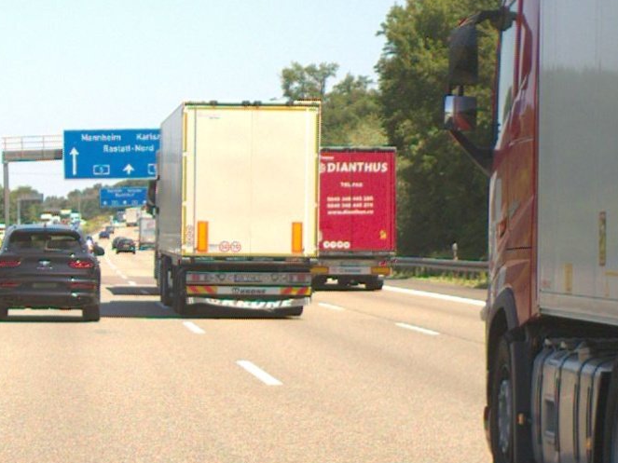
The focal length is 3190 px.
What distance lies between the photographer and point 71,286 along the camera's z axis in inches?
2133

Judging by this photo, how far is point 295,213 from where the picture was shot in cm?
5820

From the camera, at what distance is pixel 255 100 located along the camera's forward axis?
191 ft

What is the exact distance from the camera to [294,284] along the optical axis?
58377 mm

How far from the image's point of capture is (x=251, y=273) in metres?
58.4

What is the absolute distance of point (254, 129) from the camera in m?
58.1

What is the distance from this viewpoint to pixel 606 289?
15.6m
